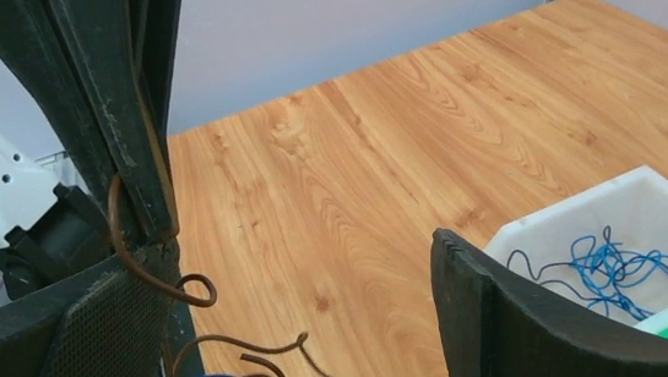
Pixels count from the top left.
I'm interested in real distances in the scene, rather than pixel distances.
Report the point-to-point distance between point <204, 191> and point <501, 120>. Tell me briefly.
The 3D distance between point <204, 191> and point <501, 120> comes to 14.3 inches.
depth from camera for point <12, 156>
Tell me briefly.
From the lens, point <12, 156> is about 14.8 inches away.
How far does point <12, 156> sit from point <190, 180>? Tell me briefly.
As the crow flies, point <190, 180> to point <12, 156> is 10.5 inches.
